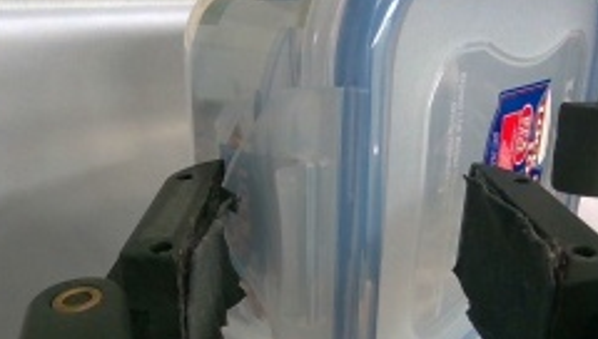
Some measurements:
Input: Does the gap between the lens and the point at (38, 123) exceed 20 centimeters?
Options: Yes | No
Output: No
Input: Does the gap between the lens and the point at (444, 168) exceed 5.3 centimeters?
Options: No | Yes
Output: Yes
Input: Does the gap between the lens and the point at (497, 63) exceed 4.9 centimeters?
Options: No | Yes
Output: Yes
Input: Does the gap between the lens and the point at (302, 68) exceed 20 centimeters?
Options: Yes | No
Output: No
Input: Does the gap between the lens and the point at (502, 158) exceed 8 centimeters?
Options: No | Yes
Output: Yes
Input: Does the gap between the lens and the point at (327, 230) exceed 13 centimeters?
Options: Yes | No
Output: No
